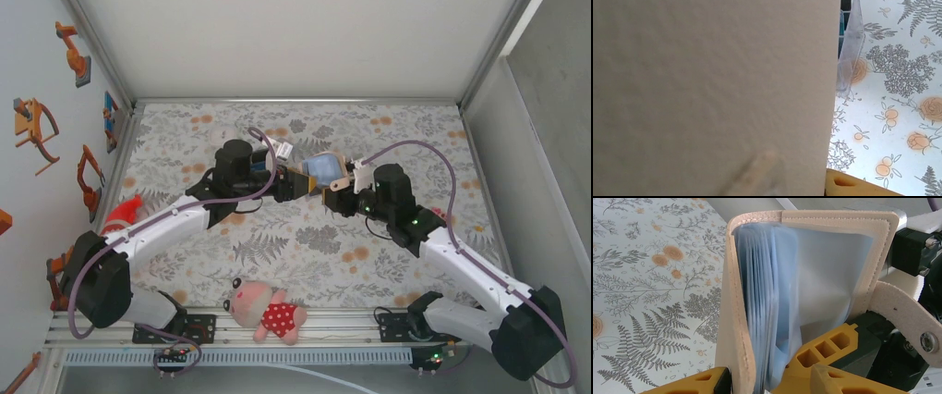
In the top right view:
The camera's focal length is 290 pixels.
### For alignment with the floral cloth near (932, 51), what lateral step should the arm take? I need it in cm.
18.1 cm right.

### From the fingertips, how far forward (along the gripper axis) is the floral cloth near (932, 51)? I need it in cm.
Around 23.6 cm.

